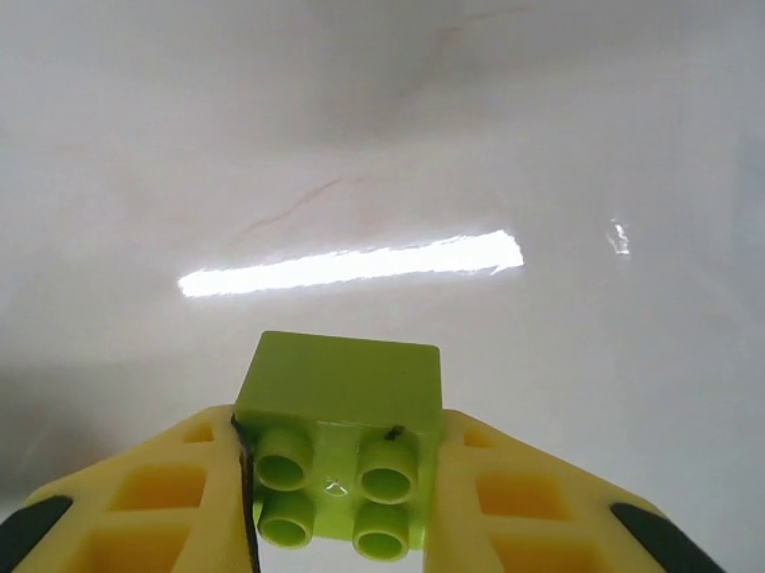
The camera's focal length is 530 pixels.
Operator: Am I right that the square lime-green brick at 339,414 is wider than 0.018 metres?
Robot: yes
